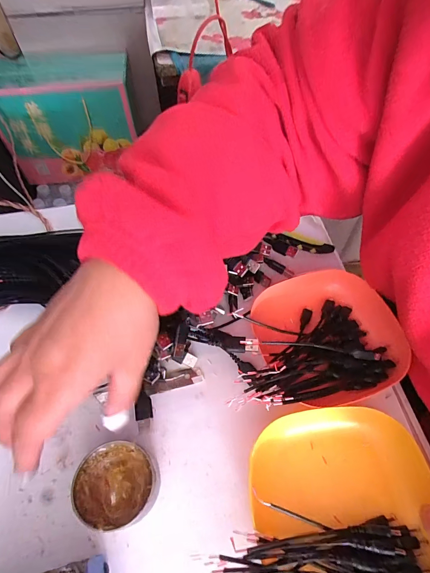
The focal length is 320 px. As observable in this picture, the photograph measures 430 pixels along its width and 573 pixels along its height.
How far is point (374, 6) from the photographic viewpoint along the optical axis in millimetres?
191

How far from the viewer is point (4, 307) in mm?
357

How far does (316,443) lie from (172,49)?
2.401 feet

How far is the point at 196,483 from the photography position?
0.847ft

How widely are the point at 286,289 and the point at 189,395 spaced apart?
15.1 centimetres

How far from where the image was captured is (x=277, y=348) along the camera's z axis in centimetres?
29.8

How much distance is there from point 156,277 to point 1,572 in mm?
260

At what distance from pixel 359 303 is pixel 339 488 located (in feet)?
0.602

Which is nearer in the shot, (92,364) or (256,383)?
(92,364)

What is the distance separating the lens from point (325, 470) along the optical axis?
257mm

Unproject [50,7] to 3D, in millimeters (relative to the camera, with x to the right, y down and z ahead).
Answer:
(-395, -669, 868)

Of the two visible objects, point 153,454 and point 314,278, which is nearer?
point 153,454

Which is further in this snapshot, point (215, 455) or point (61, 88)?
point (61, 88)

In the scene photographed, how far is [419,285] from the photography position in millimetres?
220

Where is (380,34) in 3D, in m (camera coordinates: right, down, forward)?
(0.093, -0.138, 0.188)

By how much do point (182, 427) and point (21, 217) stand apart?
366mm

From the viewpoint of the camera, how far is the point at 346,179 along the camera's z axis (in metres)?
0.270

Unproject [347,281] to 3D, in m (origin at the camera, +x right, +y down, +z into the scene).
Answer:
(0.144, -0.003, 0.341)

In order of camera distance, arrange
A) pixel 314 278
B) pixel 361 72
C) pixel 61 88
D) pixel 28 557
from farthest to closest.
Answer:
pixel 61 88
pixel 314 278
pixel 28 557
pixel 361 72

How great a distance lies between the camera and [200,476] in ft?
0.856

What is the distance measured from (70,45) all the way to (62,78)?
8.0cm

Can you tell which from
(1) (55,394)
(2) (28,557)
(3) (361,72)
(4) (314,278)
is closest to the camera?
(1) (55,394)

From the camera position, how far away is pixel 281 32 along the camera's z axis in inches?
9.68
